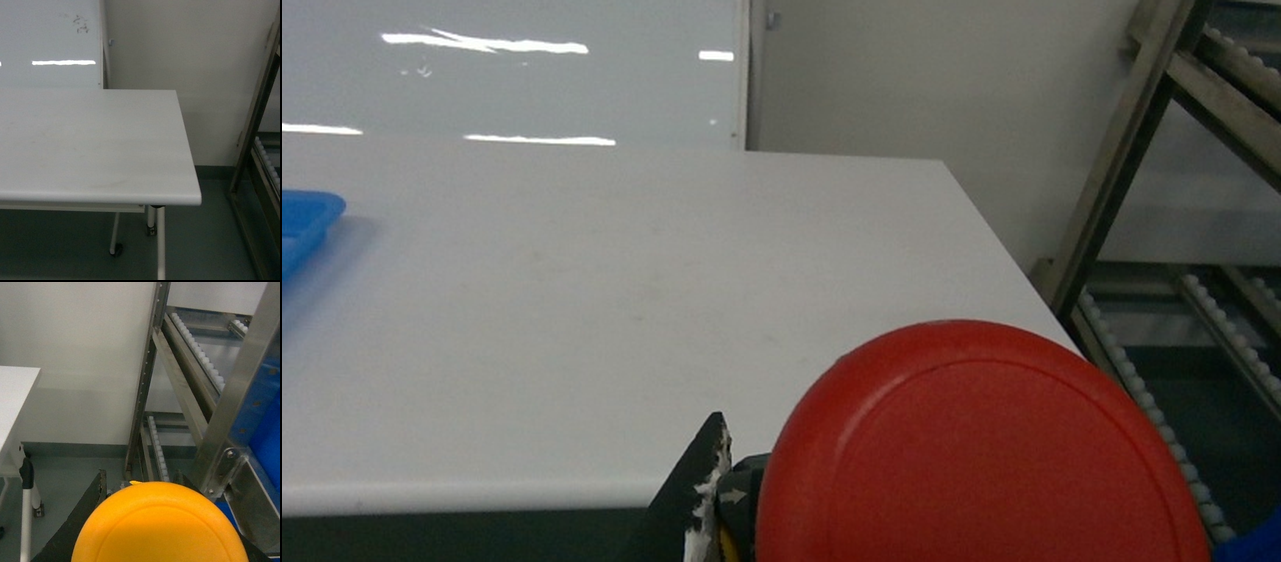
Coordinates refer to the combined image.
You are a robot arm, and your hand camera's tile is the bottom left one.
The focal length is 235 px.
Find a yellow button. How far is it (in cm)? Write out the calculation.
Pixel: (160, 524)
Edge pixels: (86, 521), (229, 521)
Apparent span = 229 − 86 = 143 px
Real span ≈ 4.2 cm
Distance from the camera = focal length × real span / apparent span = 235 × 4.2 / 143 = 6.9 cm
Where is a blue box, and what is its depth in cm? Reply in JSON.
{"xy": [277, 439], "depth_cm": 37.0}
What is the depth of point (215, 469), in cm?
41.9
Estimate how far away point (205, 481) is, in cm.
44.3
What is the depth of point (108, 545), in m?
0.065
